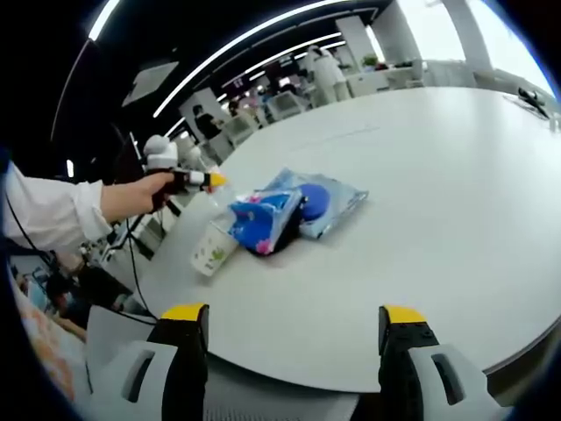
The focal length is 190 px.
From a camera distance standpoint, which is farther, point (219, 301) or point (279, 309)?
point (219, 301)

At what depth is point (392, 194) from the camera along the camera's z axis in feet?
0.848

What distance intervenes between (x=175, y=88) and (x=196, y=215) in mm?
4667

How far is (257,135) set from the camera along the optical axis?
1.060m

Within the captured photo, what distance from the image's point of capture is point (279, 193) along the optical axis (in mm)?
308

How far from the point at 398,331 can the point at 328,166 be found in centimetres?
37.8

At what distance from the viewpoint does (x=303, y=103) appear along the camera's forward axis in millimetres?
2386

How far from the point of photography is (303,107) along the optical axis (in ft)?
7.832

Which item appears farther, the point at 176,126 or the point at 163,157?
the point at 176,126

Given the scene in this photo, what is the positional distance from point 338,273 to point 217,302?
189mm

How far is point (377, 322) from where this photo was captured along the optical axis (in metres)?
0.148

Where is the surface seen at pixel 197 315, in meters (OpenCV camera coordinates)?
(-0.048, 0.051, 0.079)

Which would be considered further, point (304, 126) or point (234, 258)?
point (304, 126)

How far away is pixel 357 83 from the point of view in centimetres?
229.5

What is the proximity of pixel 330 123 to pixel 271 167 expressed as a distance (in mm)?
322

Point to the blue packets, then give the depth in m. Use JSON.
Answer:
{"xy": [289, 210], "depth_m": 0.266}

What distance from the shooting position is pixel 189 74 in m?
2.808

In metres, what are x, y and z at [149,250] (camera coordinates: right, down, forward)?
(-1.332, 0.304, 1.378)
